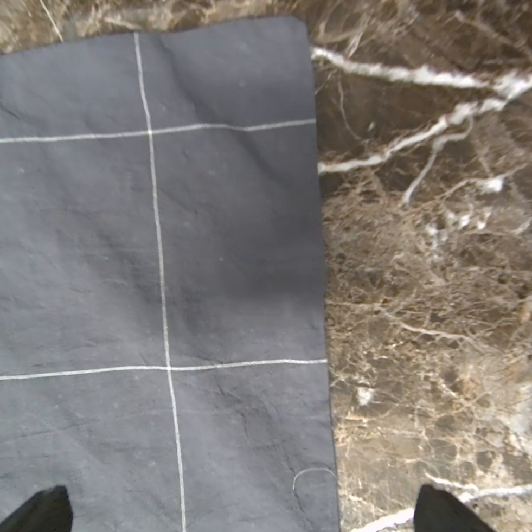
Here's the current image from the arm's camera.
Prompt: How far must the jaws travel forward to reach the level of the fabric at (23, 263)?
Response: around 9.4 centimeters

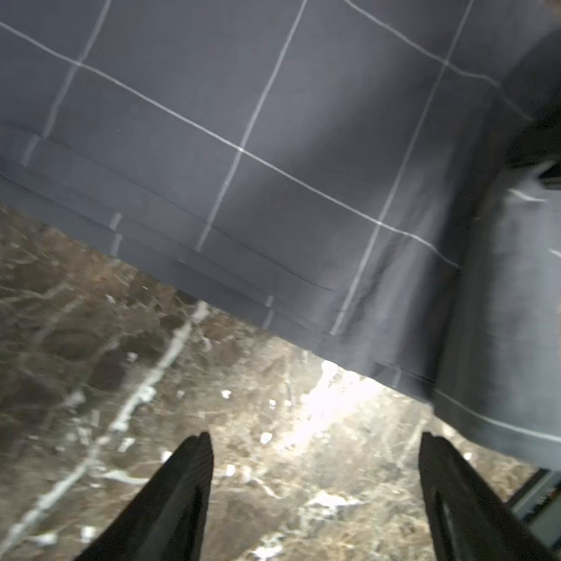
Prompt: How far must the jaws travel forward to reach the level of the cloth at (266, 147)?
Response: around 10.2 centimeters

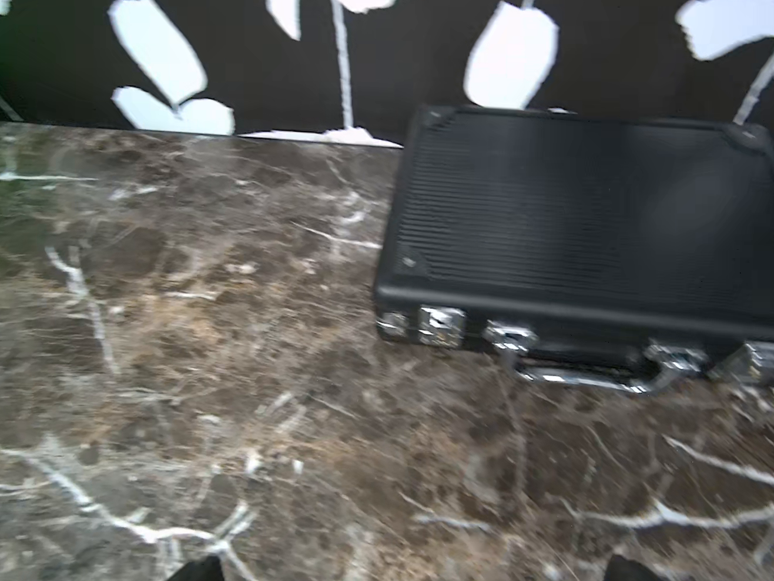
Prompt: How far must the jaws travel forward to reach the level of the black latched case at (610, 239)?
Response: around 21.6 centimeters

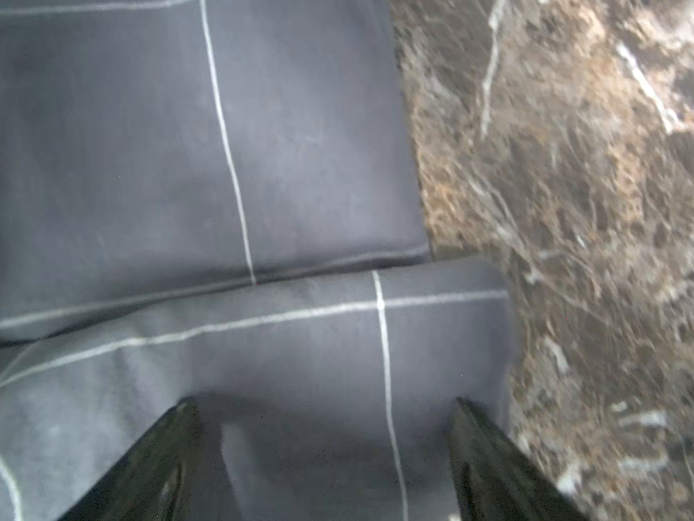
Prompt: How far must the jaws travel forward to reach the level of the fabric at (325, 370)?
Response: around 1.0 centimeters

